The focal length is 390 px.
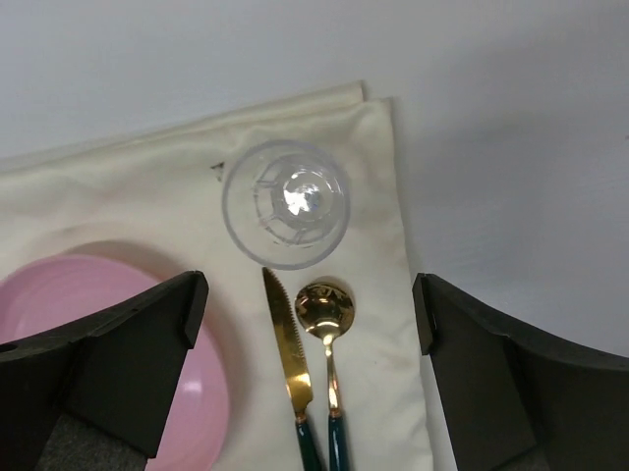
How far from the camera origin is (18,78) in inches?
10.44

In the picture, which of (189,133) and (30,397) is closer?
(30,397)

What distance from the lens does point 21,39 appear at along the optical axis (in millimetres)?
260

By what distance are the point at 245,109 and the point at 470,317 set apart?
203mm

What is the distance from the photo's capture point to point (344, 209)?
0.252 m

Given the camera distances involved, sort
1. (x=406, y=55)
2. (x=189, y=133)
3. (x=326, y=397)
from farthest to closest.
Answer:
(x=326, y=397) > (x=189, y=133) > (x=406, y=55)

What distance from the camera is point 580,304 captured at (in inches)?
9.72

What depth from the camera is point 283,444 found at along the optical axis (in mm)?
288

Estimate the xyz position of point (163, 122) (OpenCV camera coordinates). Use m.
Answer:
(-0.107, -0.074, 0.258)

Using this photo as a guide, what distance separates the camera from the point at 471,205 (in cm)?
24.4

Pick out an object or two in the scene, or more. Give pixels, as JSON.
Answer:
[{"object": "clear glass", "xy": [285, 203]}]

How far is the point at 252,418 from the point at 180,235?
146 millimetres

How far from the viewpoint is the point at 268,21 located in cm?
24.0

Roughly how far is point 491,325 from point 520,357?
0.063ft

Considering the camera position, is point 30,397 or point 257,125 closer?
point 30,397

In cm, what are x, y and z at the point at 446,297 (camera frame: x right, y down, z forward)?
(3.8, 2.0, 11.9)

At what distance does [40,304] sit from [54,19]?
0.203 meters

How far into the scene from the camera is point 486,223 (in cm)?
24.5
